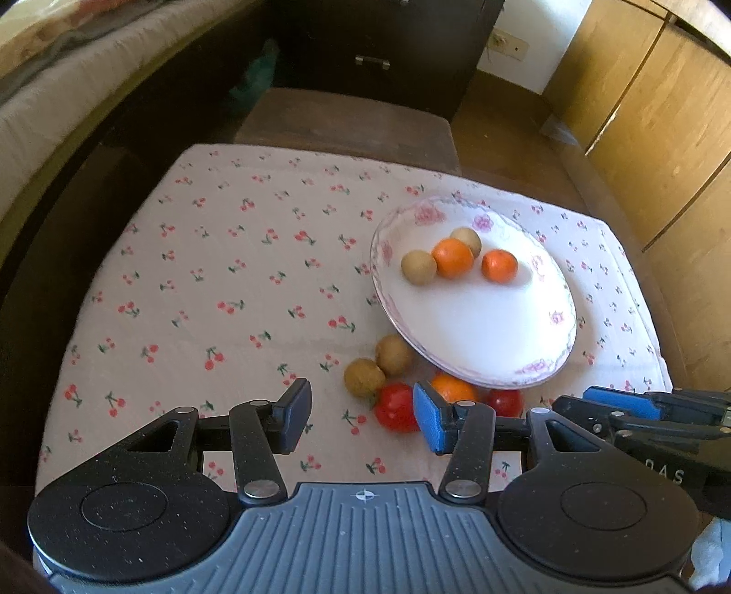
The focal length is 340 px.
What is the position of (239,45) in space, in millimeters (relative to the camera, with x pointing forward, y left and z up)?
(482, 243, 512)

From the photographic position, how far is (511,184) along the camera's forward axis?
2.767 ft

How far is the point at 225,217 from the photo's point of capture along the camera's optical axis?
10.87 inches

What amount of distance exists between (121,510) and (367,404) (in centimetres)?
18.1

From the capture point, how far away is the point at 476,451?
0.073 m

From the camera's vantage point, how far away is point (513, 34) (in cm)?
87.1

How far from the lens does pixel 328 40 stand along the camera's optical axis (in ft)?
2.208

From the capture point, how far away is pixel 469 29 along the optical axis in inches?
24.52

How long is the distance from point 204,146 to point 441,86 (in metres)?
0.743

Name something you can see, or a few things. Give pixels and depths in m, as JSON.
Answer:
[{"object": "cherry-print cloth", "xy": [219, 283], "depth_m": 0.239}, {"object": "white floral plate", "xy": [475, 329], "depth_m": 0.260}]

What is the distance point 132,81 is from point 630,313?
625mm

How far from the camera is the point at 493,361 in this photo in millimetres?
245

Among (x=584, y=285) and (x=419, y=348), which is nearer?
(x=419, y=348)

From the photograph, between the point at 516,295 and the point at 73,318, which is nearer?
the point at 73,318

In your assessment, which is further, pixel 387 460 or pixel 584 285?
pixel 584 285

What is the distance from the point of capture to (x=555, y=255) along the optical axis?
341 millimetres

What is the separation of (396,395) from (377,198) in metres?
0.208

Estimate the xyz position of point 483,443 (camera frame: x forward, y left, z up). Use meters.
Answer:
(0.077, -0.029, -0.033)
